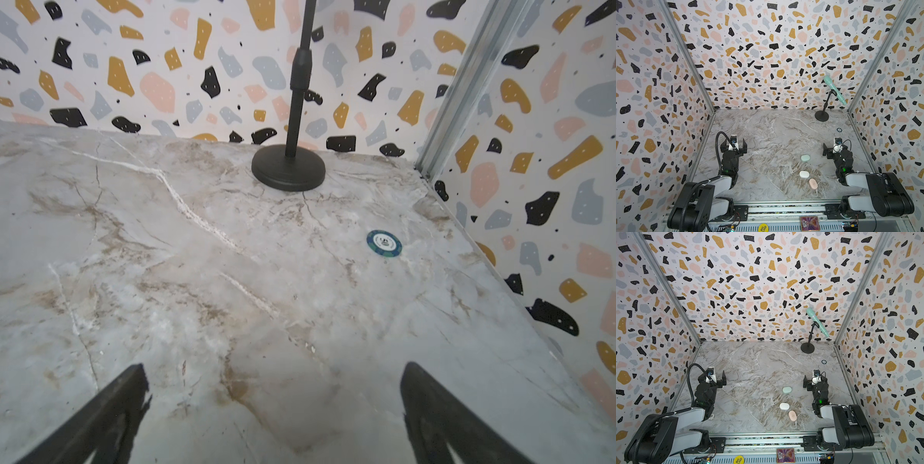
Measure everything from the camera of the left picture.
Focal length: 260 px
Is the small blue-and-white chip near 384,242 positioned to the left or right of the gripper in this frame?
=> right
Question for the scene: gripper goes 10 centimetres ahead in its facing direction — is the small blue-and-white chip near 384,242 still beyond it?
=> Yep.
